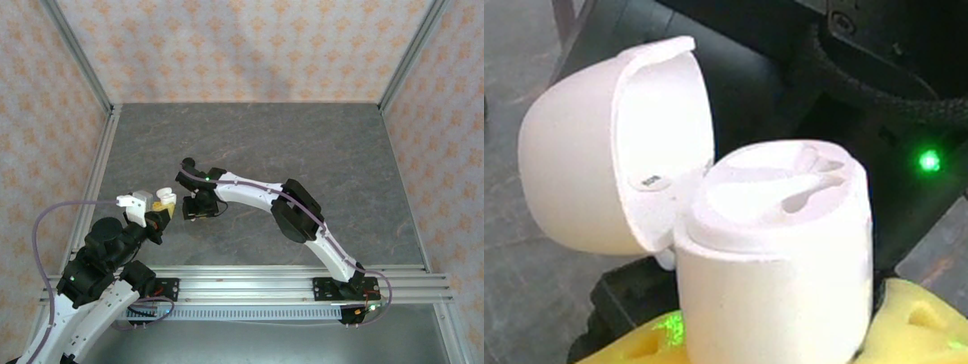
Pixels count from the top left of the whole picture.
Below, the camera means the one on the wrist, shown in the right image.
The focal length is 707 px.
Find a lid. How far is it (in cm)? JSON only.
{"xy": [610, 142], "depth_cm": 6.8}
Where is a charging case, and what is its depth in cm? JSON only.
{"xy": [773, 259], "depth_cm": 6.6}
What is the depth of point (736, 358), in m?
0.069
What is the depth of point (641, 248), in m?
0.072
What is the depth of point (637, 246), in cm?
7.2
